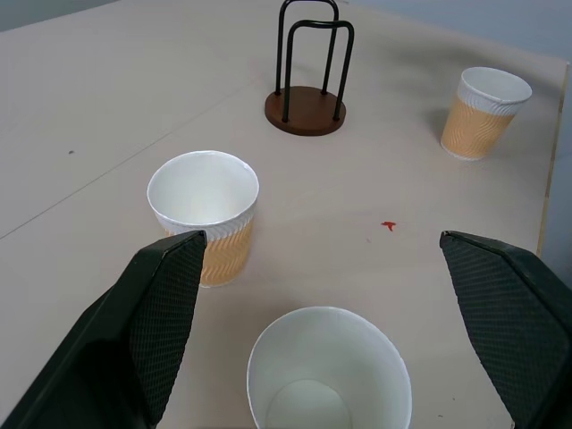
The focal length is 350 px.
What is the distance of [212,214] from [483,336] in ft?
0.692

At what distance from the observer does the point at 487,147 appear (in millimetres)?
389

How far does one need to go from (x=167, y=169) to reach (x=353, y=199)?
185 mm

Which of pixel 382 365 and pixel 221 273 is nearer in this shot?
pixel 382 365

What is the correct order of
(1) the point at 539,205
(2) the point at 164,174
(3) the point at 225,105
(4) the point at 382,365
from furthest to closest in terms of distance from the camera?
(3) the point at 225,105
(1) the point at 539,205
(2) the point at 164,174
(4) the point at 382,365

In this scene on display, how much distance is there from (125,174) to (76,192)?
0.049m

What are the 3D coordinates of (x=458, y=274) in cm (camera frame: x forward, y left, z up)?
(9.5, -4.7, -1.6)

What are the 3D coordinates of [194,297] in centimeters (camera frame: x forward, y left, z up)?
(9.4, 2.5, -2.2)

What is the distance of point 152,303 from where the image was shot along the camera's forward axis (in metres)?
0.067

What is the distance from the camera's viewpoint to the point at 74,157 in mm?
380

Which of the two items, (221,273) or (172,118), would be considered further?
(172,118)

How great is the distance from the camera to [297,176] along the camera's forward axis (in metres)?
0.371

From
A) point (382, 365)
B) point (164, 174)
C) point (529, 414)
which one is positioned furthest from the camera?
point (164, 174)

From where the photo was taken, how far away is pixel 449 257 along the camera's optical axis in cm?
10.1

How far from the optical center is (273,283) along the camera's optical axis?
0.286 metres

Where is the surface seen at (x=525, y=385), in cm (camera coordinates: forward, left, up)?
(6.8, -4.6, -3.3)

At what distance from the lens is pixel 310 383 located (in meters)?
0.229

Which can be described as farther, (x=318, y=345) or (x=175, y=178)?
(x=175, y=178)

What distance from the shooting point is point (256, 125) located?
0.430m

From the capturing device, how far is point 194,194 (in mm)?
258

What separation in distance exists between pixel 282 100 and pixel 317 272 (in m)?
0.253

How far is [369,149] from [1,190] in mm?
387

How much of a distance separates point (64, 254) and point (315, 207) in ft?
0.739
